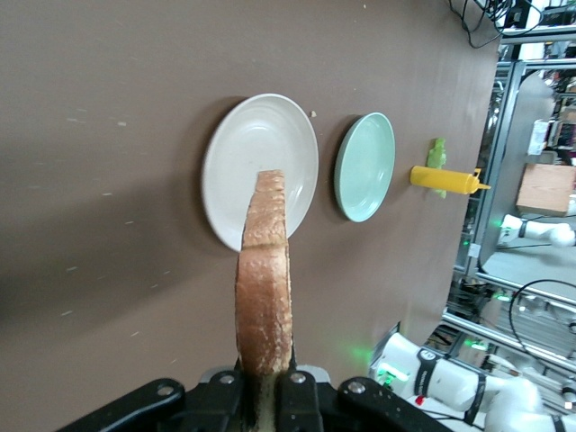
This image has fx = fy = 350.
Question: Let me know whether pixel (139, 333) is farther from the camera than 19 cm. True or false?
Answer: True.

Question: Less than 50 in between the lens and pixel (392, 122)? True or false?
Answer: True.

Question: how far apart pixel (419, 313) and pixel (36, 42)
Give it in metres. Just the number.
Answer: 1.343

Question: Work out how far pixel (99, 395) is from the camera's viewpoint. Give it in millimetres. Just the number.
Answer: 356

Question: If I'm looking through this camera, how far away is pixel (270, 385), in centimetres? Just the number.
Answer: 11.5

